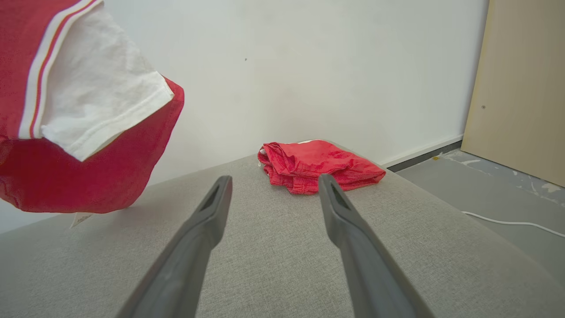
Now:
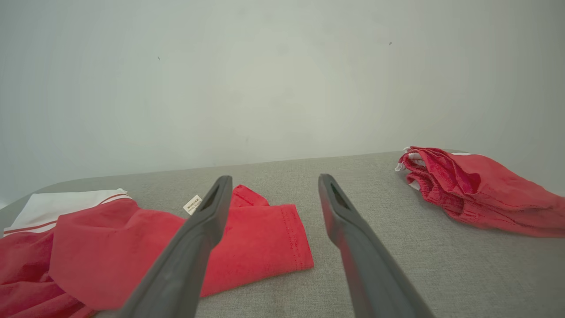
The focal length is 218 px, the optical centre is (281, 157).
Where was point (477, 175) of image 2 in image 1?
[293, 156]
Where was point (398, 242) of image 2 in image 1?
[249, 223]
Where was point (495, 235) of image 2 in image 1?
[319, 197]
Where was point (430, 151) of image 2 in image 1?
[271, 145]
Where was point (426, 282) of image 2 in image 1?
[264, 246]
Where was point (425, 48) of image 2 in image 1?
[276, 61]
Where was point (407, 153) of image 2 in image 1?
[259, 150]
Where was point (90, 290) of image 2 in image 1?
out of view
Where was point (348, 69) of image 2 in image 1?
[216, 84]
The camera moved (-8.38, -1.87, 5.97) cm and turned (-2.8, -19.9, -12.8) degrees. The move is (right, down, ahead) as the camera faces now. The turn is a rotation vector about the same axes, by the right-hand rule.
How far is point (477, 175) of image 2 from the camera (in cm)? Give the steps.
Same point in image 1: (293, 156)
Lens distortion: too large to triangulate
Estimated depth ≈ 22.1 cm
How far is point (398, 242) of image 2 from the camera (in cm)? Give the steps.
Same point in image 1: (249, 223)
Lens distortion: small
Without the rotation = (249, 223) rotated by (2.8, 19.9, 12.8) degrees = (312, 211)
Shift in x = 312 - 398 = -86 px
Pixels from centre = 312 - 281 = 31 px
Depth = (focal length · move right - pixels from centre · move ahead) / shift = (218 · (-8.38) - 31 · 5.97) / (-86) = (-1826.84 - 185.07) / (-86) = -2011.91 / (-86) = 23.4 cm
